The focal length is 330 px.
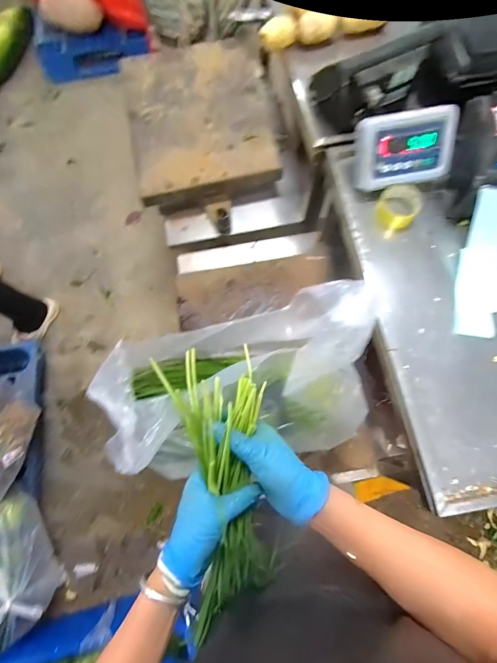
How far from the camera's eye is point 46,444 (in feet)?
4.651

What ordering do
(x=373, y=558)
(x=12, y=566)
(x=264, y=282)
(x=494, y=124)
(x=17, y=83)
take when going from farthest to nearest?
(x=17, y=83) → (x=12, y=566) → (x=264, y=282) → (x=494, y=124) → (x=373, y=558)

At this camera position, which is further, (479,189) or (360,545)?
(479,189)

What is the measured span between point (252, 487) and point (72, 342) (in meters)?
1.370

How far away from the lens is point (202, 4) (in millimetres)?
1526

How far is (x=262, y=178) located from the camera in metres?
1.061

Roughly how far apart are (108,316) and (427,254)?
1.316 meters

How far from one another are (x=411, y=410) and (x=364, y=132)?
1.888 ft

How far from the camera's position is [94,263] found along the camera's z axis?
61.79 inches

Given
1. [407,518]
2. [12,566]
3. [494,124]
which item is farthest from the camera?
[407,518]

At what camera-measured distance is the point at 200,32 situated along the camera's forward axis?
1.597 meters

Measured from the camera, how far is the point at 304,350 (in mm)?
540

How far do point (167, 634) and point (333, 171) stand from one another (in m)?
0.886

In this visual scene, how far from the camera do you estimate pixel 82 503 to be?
1344 millimetres

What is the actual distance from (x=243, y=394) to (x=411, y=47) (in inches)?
31.80

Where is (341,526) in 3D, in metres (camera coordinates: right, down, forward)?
(0.096, 0.201, 0.344)

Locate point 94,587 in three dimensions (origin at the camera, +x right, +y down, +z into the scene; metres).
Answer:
(-0.567, 0.944, 1.226)

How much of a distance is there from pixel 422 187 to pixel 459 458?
63.0 cm

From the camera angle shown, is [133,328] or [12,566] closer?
[12,566]

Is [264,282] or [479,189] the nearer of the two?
[479,189]

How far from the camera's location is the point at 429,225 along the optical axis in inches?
30.67

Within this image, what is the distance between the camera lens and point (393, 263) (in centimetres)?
74.4

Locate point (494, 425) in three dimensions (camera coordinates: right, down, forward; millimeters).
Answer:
(466, 179, 630)
